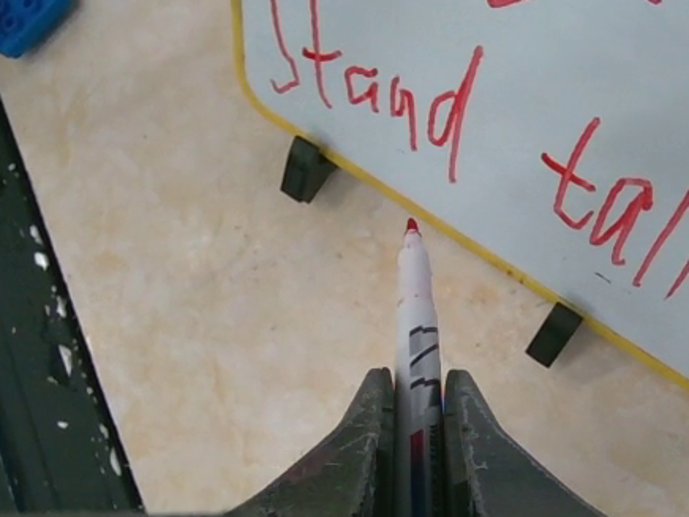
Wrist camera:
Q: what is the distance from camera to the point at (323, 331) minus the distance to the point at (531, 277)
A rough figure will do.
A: ~58 mm.
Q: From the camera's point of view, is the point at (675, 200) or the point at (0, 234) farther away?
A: The point at (0, 234).
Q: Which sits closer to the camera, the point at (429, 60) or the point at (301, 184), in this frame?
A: The point at (429, 60).
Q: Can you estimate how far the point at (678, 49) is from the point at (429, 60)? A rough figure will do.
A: ~98 mm.
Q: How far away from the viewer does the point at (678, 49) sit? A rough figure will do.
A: ~194 mm.
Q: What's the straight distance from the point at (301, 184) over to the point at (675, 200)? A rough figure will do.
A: ~178 mm.
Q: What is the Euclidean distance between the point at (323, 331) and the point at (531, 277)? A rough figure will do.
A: ~112 mm.
